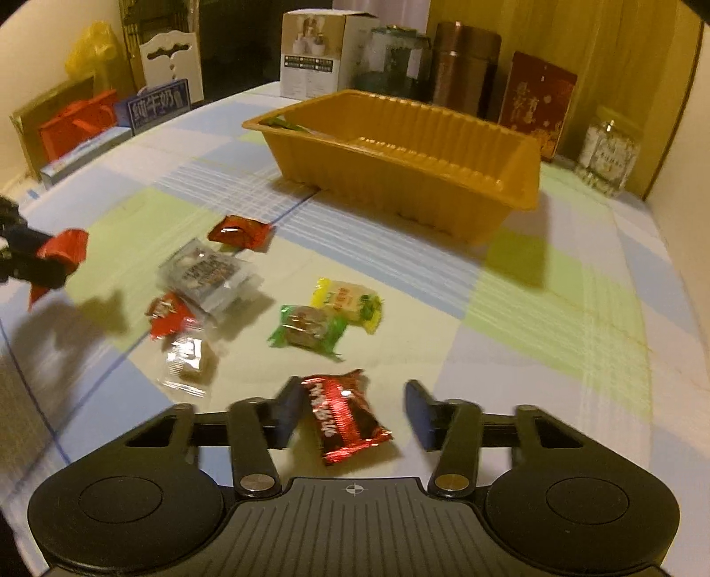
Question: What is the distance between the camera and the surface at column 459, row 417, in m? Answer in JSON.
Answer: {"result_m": 0.083}

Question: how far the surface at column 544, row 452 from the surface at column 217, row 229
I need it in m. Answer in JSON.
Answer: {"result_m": 0.252}

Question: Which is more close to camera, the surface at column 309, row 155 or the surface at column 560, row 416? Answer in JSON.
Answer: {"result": "surface at column 560, row 416"}

